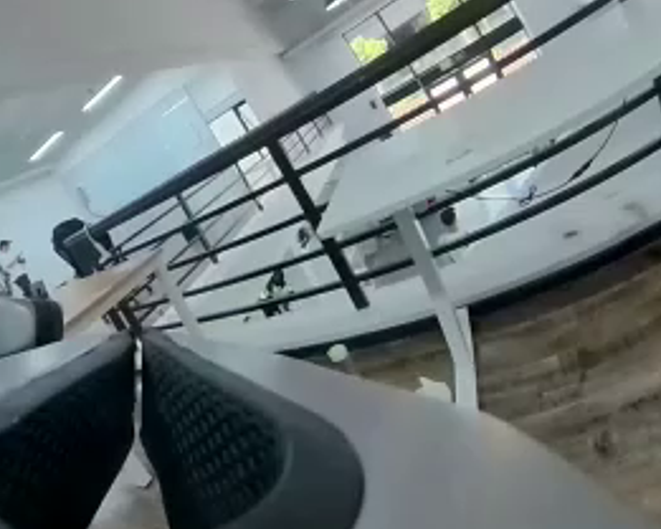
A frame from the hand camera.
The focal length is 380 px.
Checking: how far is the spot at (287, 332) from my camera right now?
about 2.17m

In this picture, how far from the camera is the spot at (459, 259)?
about 2.05m

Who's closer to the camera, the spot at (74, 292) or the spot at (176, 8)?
the spot at (74, 292)

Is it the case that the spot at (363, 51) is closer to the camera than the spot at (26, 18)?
nope

